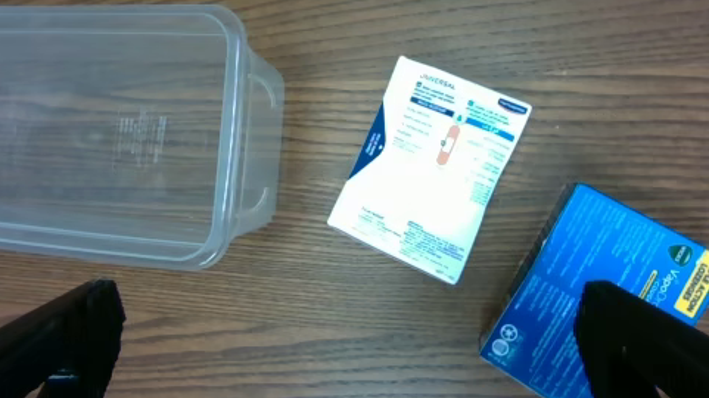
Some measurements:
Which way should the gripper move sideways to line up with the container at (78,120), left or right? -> left
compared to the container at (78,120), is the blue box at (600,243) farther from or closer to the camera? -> closer
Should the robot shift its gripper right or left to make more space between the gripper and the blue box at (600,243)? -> left
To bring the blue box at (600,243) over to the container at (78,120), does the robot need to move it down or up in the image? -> up
